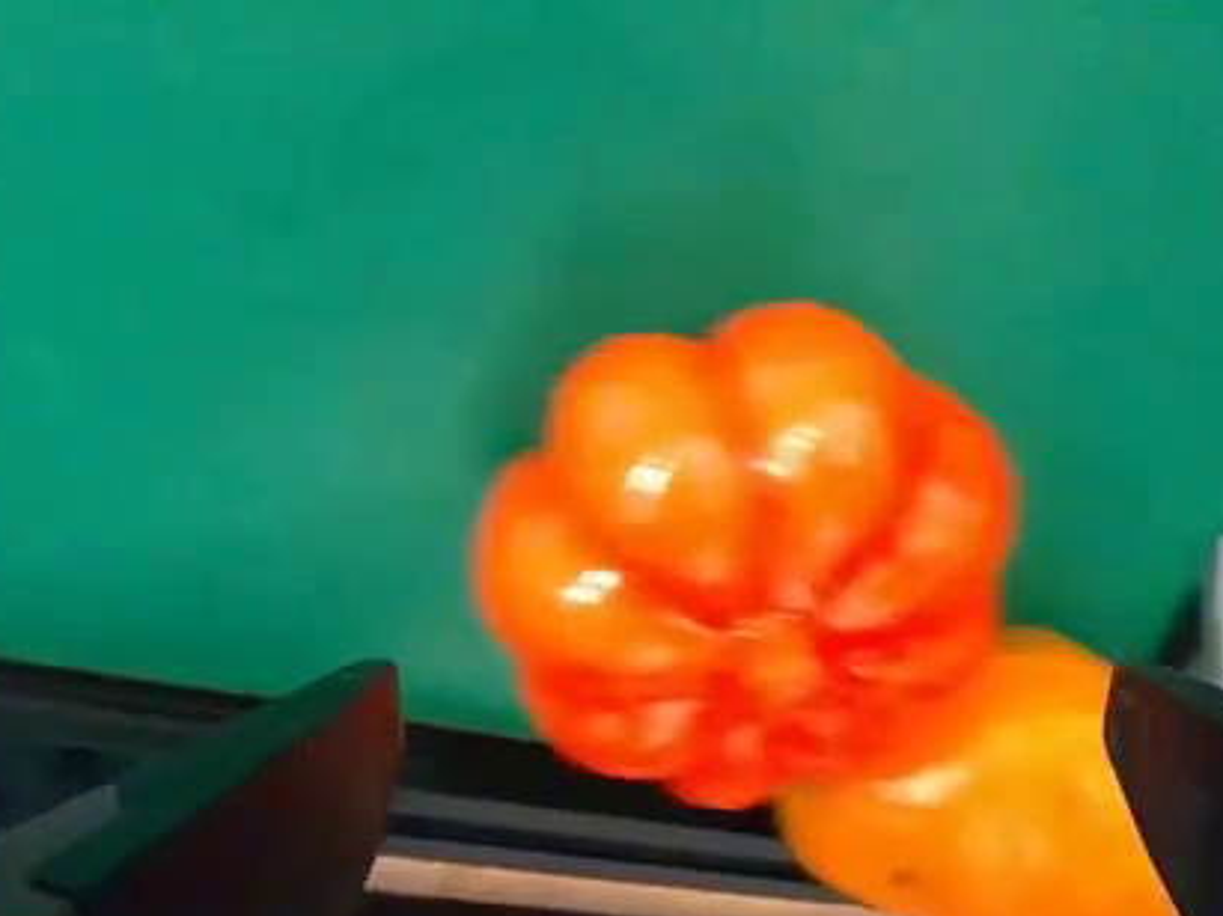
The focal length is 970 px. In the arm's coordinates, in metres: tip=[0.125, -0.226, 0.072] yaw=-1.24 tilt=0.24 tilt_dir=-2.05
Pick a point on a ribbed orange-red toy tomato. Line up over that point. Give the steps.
Ribbed orange-red toy tomato: pixel (745, 551)
Going straight down, the gripper lands at: (714, 572)
Gap right in the image ≈ 0.005 m
Gap up in the image ≈ 0.002 m
Image right, in the arm's axes = (cos(yaw), sin(yaw)) = (cos(-1.24), sin(-1.24)) = (0.325, -0.946)
Image up, in the arm's axes = (-sin(yaw), cos(yaw)) = (0.946, 0.325)
Move = gap right * image right + gap up * image up = 0.005 * (0.325, -0.946) + 0.002 * (0.946, 0.325) = (0.004, -0.004) m
New position = tip + move = (0.125, -0.226) + (0.004, -0.004) = (0.129, -0.230) m
Distance to move = sqrt(0.004^2 + (-0.004)^2) = 0.006 m
Lined up already (within 0.02 m)? 0.006 < 0.02, so yes
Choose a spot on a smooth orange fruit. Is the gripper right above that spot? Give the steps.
Smooth orange fruit: pixel (986, 819)
Going straight down, the gripper lands at: (714, 572)
Gap right in the image ≈ 0.054 m
Gap up in the image ≈ -0.063 m
Image right, in the arm's axes = (cos(yaw), sin(yaw)) = (cos(-1.24), sin(-1.24)) = (0.325, -0.946)
Image up, in the arm's axes = (-sin(yaw), cos(yaw)) = (0.946, 0.325)
Move = gap right * image right + gap up * image up = 0.054 * (0.325, -0.946) + (-0.063) * (0.946, 0.325) = (-0.042, -0.072) m
New position = tip + move = (0.125, -0.226) + (-0.042, -0.072) = (0.083, -0.298) m
Distance to move = sqrt((-0.042)^2 + (-0.072)^2) = 0.083 m
Lined up (within 0.02 m)? 0.083 >= 0.02, so no
